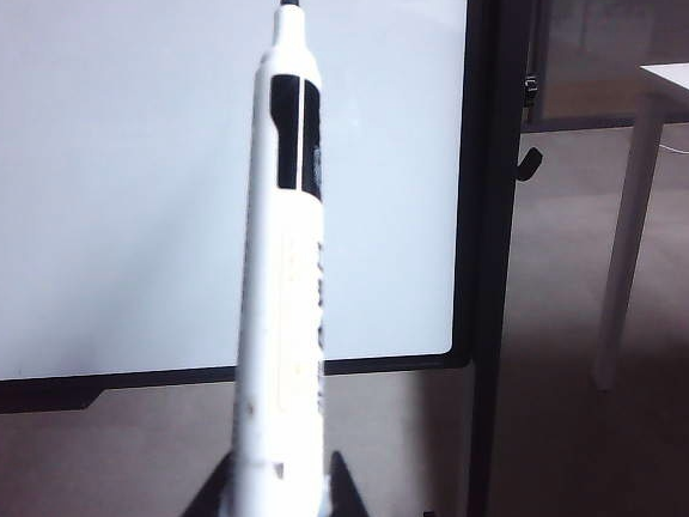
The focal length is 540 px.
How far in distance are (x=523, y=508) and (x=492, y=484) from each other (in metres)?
0.076

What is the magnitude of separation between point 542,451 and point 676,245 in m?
1.149

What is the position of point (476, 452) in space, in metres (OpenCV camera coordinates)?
(0.122, 0.179, 0.507)

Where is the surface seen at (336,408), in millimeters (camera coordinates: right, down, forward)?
(-20, 384, 1399)

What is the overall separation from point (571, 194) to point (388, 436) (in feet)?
5.283

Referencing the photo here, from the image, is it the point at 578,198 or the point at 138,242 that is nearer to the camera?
the point at 138,242

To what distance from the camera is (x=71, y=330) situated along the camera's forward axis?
449 mm

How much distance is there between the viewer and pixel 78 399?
461 mm

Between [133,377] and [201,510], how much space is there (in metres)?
0.425

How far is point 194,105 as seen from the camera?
0.368 metres

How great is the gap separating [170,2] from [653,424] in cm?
137.3

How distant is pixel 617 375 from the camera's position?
1.434 metres

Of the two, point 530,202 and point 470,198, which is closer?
point 470,198

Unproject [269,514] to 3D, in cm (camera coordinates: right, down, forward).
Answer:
(-1.0, 3.5, 7.4)

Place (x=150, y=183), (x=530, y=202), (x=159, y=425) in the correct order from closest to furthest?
1. (x=150, y=183)
2. (x=159, y=425)
3. (x=530, y=202)

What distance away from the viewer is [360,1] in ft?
1.111

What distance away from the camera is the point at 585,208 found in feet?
7.570

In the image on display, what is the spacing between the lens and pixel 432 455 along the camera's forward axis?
4.109ft

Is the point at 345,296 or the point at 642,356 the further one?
the point at 642,356

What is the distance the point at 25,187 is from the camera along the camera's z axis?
0.392 m

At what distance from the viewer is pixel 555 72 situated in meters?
3.040

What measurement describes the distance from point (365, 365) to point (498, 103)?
0.790ft

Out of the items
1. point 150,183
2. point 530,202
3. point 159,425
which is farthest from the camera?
point 530,202
